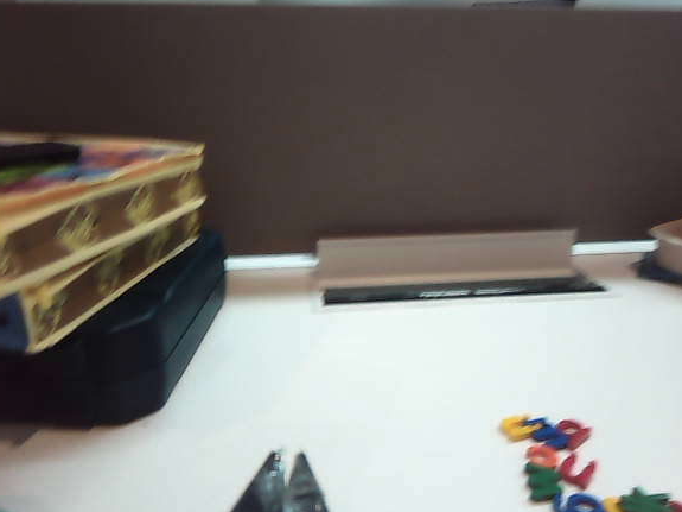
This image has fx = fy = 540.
Quick one: depth of point (x=116, y=444)? Measure in centimeters. Roughly is fine. Tell me briefly.
=> I'd say 42 centimeters.
Quick one: depth of point (x=387, y=166)? Measure in centimeters. Roughly is fine. Tell me briefly.
=> I'd say 72 centimeters.
Quick one: depth of point (x=112, y=164)? Measure in centimeters. Roughly is fine. Tell me briefly.
=> I'd say 46 centimeters.
Quick one: depth of point (x=451, y=374)? Measure in centimeters. Roughly is fine. Tell me briefly.
=> I'd say 51 centimeters.
Quick one: depth of point (x=138, y=228)? Measure in centimeters. Roughly is fine. Tell me briefly.
=> I'd say 46 centimeters.
Quick one: depth of point (x=273, y=378)? Measure in centimeters. Roughly is fine. Tell me briefly.
=> I'd say 51 centimeters.
Is distance camera to point (x=210, y=326) smaller than 40 centimeters? Answer yes or no.
=> No.
